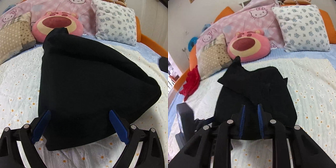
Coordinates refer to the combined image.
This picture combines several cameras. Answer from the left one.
- camera-to-black garment @ (91, 82) distance: 0.138 meters
- the spot at pixel (44, 121) camera range: 0.083 meters
- the spot at pixel (35, 42)-the spot at pixel (94, 76) closer to camera: The spot at pixel (94, 76)
- the spot at pixel (123, 33) depth estimate: 0.472 meters
- depth of the spot at pixel (45, 61): 0.166 meters
- d_depth(the spot at pixel (28, 34), the spot at pixel (117, 115)): 0.228 meters
